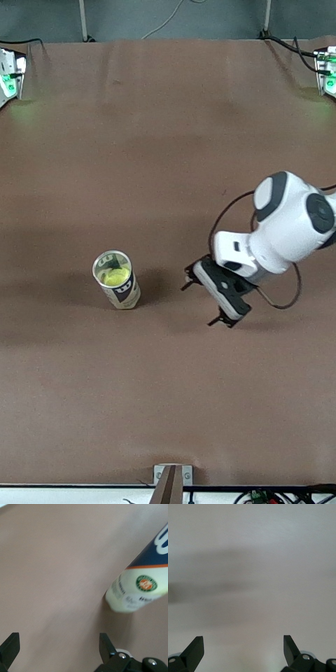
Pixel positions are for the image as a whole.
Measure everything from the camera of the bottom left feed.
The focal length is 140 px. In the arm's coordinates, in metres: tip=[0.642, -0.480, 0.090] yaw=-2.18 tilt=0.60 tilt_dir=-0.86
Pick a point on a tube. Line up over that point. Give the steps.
Tube: pixel (151, 582)
Spot straight below the gripper: (54, 647)
Offset right in the image ≈ 0.123 m
Offset up in the image ≈ 0.071 m
Image right, in the arm's axes = (cos(yaw), sin(yaw)) = (cos(-2.18), sin(-2.18)) = (-0.572, -0.820)
Image up, in the arm's axes = (-sin(yaw), cos(yaw)) = (0.820, -0.572)
Move = offset right × image right + offset up × image up = 0.123 × (-0.572, -0.820) + 0.071 × (0.820, -0.572) = (-0.012, -0.141) m
New position = tip + move = (0.642, -0.480) + (-0.012, -0.141) = (0.630, -0.621) m
Length of the move = √((-0.012)² + (-0.141)²) = 0.142 m
Already lined up (within 0.02 m)? 0.142 ≥ 0.02, so no
